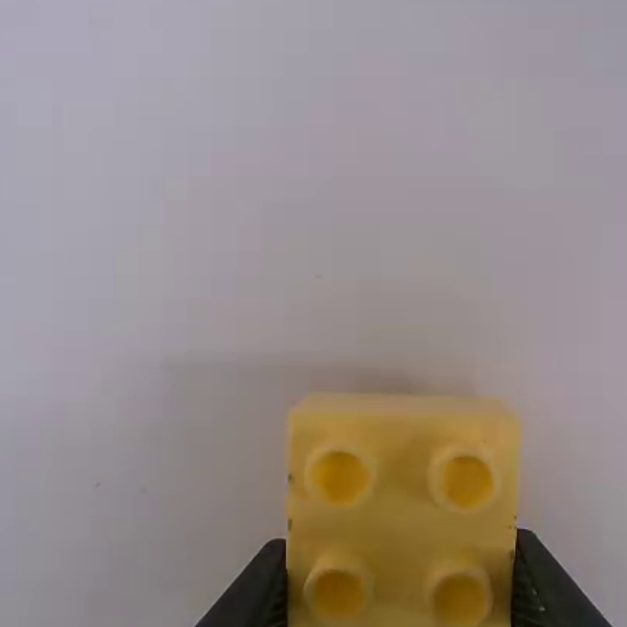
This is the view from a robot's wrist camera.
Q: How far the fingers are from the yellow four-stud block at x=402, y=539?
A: 1.7 cm
